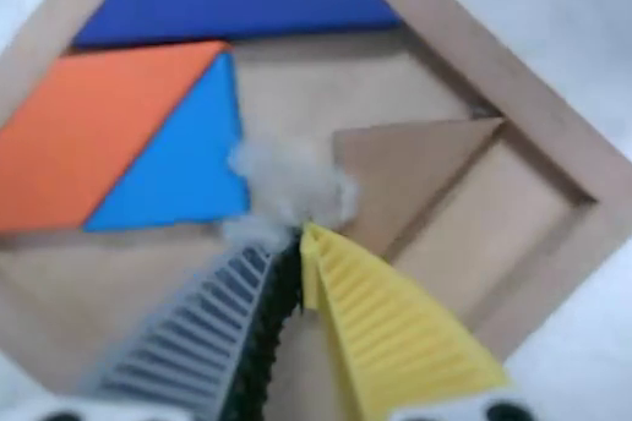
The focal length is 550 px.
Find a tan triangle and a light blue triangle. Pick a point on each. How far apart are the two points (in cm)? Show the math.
Tan triangle: at (409, 168), depth ≈ 12.0 cm
Light blue triangle: at (184, 160), depth ≈ 11.3 cm
Offset in the image plane ≈ 4.7 cm
Depth offset = 12.0 − 11.3 = 0.7 cm
Total distance = √(offset in the image plane² + depth offset²) = √(4.7² + 0.7²) = 4.8 cm
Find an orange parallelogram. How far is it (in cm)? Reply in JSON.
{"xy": [72, 143], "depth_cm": 11.4}
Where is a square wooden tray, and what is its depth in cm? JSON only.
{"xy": [528, 103], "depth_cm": 11.1}
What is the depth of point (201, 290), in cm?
10.2
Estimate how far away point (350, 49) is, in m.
0.119
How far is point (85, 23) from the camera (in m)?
0.112
